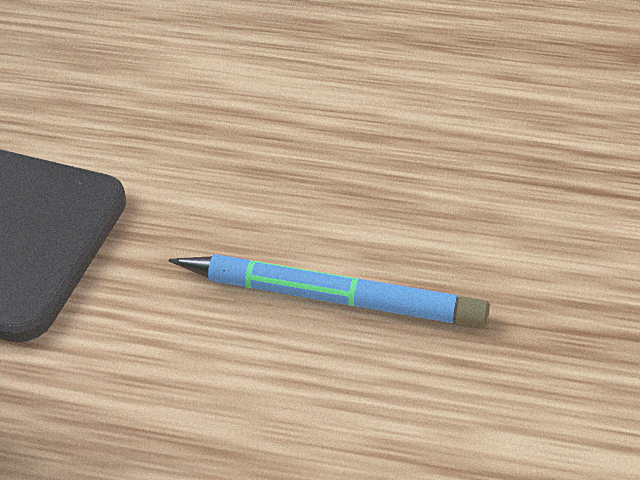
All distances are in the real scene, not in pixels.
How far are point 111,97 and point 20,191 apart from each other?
0.210 feet

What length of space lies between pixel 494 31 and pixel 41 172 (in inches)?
7.55

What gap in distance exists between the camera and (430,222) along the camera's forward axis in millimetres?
403

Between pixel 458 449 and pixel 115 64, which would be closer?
pixel 458 449

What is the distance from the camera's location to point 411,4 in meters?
0.487

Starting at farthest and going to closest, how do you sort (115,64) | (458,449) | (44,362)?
1. (115,64)
2. (44,362)
3. (458,449)

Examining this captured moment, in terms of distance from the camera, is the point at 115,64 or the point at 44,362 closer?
the point at 44,362

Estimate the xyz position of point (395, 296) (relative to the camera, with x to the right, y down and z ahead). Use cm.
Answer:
(2.4, 1.8, 37.0)

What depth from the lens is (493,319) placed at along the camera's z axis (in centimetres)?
37.3

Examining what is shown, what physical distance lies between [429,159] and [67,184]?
13.1cm

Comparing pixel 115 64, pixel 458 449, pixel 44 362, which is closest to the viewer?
pixel 458 449

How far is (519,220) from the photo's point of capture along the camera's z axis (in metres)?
0.402

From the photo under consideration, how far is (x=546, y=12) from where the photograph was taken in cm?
48.0

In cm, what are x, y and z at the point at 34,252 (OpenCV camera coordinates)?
(-9.6, 0.4, 38.8)

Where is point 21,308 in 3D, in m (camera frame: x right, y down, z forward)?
(-0.097, 0.022, 0.372)

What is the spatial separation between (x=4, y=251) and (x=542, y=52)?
8.82 inches

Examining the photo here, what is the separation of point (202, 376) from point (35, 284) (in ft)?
0.215

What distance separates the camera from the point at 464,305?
0.366m

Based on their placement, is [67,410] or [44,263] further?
[44,263]

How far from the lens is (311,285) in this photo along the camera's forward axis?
37.5 centimetres

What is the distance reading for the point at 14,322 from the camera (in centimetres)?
36.8

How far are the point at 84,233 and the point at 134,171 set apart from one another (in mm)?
41

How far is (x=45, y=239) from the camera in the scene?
39.2 centimetres
